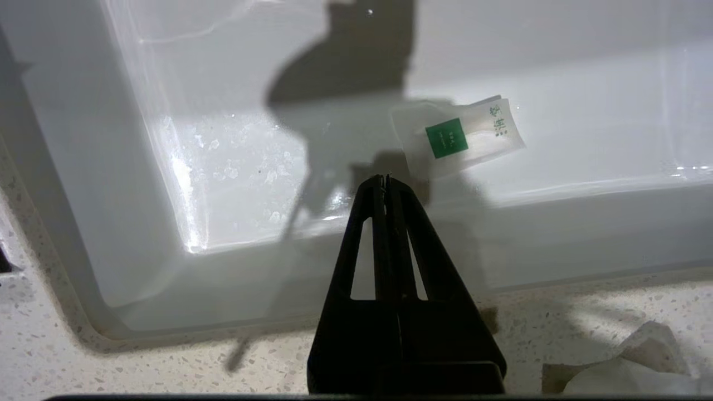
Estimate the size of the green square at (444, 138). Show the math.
Physical span ≈ 2.8 cm
Edge pixels: (430, 143), (463, 133)
Apparent span = sqrt((463 - 430)^2 + (143 - 133)^2) = 34 px
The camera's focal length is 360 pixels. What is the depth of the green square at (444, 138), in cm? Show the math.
Depth = focal length * physical span / apparent span = 360 * 2.8 / 34 = 29.6 cm
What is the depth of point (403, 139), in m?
0.309
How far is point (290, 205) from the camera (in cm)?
32.4
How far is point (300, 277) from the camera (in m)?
0.291
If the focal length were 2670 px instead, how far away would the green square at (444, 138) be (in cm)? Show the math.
Depth = focal length * physical span / apparent span = 2670 * 2.8 / 34 = 219.9 cm
